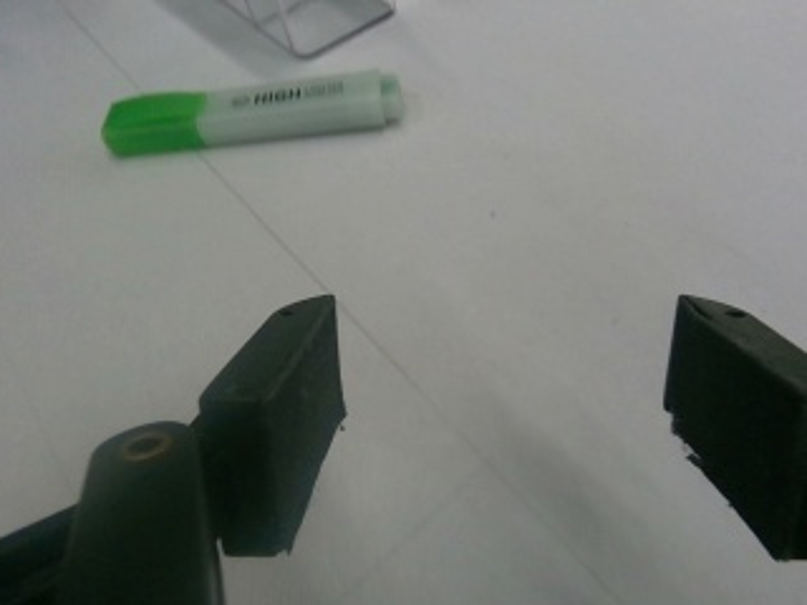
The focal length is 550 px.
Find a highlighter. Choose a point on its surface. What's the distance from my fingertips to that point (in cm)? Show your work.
Where the fingertips would meet: pixel (498, 333), depth ≈ 11.2 cm
Highlighter: pixel (157, 122), depth ≈ 21.9 cm
Ahead = object depth - fingertip depth = 21.9 - 11.2 = 10.7 cm
Right of the fingertips ≈ -12.9 cm
Down from the fingertips ≈ -7.9 cm
Distance = √(ahead² + right² + down²) = √(10.7² + (-12.9)² + (-7.9)²) = 18.5 cm
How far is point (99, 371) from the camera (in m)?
0.17
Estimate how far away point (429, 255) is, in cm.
19.0
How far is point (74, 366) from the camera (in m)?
0.17
